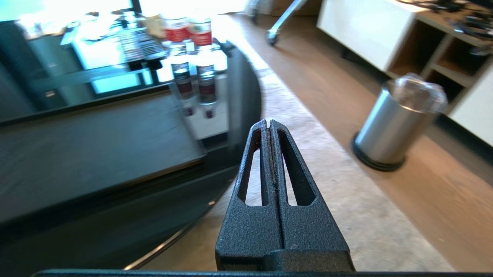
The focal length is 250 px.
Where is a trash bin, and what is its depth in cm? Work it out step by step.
Pixel: (396, 123)
Endpoints: (364, 163), (425, 82)
Size in pixels = sqrt((425 - 364)^2 + (163 - 82)^2) = 101 px
Physical size ≈ 37.4 cm
Depth = focal length * physical size / size in pixels = 250 * 37.4 / 101 = 92.6 cm
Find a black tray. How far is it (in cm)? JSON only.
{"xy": [88, 134], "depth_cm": 47.1}
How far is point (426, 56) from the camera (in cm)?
131.8
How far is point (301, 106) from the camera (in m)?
1.274
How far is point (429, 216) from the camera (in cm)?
89.5
